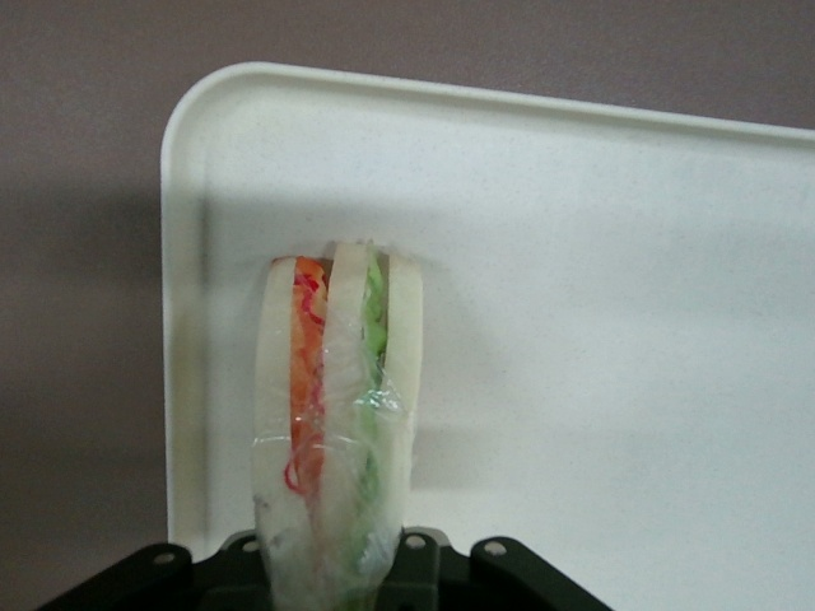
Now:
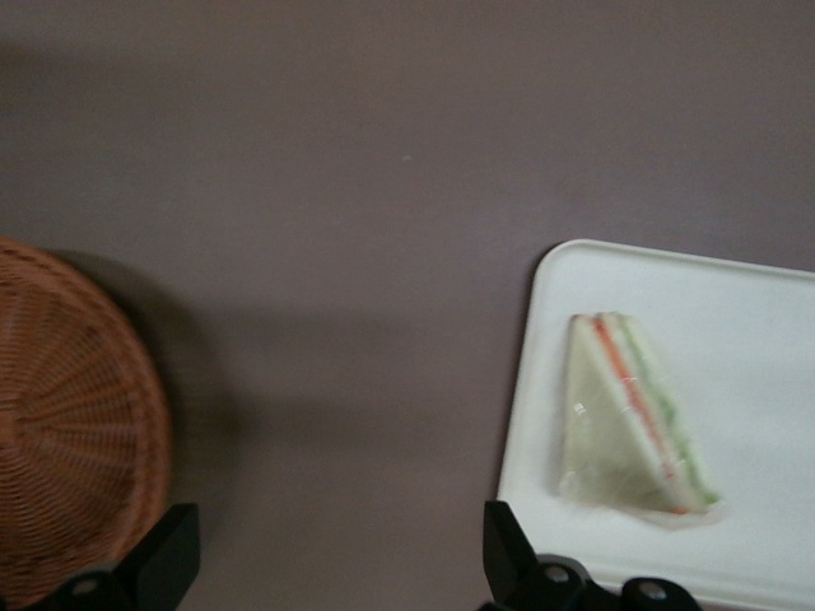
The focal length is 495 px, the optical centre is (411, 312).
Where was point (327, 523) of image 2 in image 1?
out of view
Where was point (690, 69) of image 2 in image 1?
out of view
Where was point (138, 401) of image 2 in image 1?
out of view
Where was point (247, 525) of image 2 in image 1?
out of view
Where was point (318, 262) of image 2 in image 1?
out of view
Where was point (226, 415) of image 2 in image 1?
out of view
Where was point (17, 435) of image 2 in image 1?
out of view
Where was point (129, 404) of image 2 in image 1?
out of view
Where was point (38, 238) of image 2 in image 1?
out of view
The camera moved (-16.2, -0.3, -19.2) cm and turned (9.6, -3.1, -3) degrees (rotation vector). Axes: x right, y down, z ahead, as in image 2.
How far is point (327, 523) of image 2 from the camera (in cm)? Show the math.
In image 1: out of view, so can't triangulate
Depth ~ 39.4 cm
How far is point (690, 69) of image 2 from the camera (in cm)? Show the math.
In image 1: out of view, so can't triangulate
Depth ~ 37.2 cm
